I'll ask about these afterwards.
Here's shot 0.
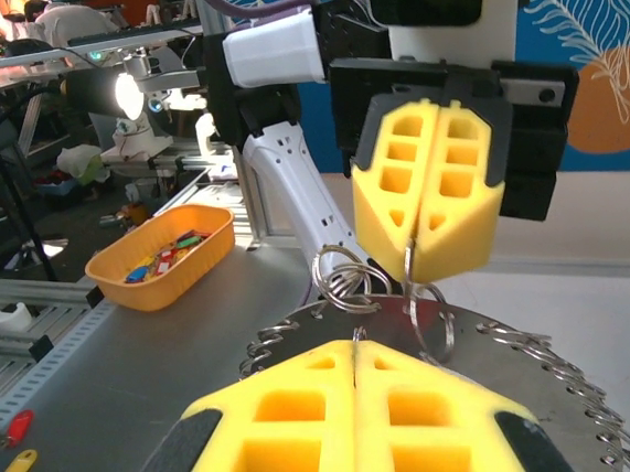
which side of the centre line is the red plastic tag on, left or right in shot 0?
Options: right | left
left
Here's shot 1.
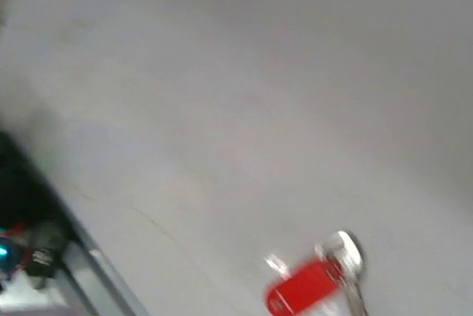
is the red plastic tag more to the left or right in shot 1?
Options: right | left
right
